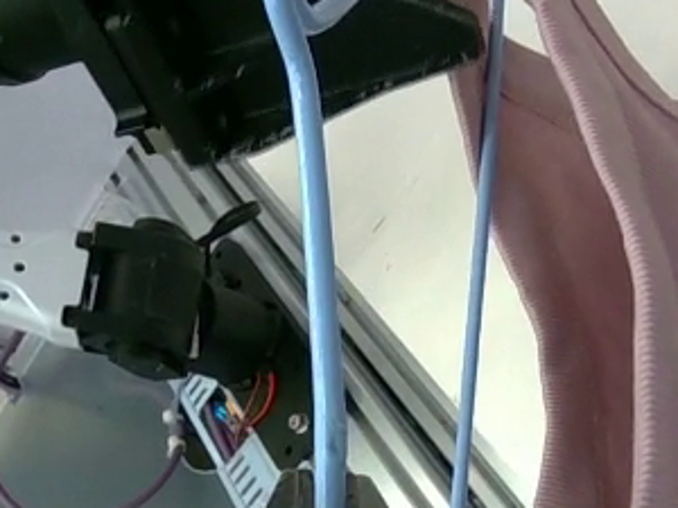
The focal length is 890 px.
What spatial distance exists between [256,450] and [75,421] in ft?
0.819

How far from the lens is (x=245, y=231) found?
0.690m

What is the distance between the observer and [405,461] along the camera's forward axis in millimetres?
511

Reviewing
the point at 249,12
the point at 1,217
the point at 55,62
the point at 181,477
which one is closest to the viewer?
the point at 249,12

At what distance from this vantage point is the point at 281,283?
63.7 centimetres

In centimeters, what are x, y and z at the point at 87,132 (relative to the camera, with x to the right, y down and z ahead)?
(-23.0, -10.9, 82.8)

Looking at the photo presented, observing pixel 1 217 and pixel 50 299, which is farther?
pixel 1 217

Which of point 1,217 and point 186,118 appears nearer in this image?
point 186,118

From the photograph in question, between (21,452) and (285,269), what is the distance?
365 mm

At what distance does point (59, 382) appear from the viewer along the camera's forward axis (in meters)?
0.812

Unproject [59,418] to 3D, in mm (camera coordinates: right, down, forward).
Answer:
(-254, 150, 791)

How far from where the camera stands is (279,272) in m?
0.644

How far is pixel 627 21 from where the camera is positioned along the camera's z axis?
51.1cm

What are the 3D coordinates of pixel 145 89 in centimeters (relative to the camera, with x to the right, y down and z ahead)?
(-5.1, -4.3, 24.0)

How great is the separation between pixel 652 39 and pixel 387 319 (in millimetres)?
219

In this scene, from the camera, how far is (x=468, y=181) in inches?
21.62

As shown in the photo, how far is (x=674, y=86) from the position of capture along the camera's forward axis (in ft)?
1.560

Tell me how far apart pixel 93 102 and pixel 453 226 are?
0.416 meters

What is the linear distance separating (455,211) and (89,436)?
1.295ft

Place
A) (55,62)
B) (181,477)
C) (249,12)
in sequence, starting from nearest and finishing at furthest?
1. (249,12)
2. (55,62)
3. (181,477)

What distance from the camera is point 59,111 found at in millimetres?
806

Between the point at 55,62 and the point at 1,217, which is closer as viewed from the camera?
the point at 55,62

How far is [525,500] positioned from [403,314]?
147 millimetres
